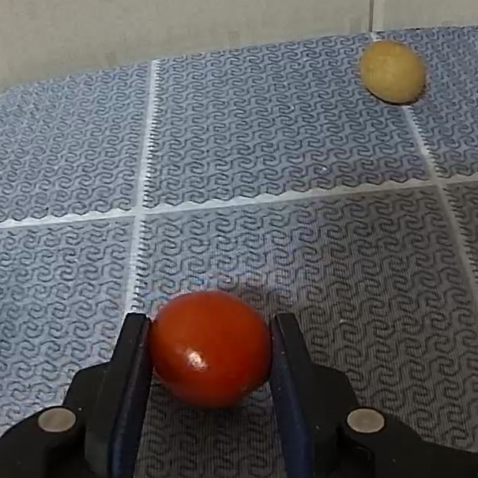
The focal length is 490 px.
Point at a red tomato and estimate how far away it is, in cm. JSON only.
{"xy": [211, 348], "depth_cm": 10.5}
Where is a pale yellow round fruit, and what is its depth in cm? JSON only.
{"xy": [393, 71], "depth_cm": 18.3}
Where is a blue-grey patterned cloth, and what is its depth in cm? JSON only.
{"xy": [290, 155], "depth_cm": 18.5}
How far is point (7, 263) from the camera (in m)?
0.17
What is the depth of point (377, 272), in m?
0.15
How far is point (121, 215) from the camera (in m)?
0.18
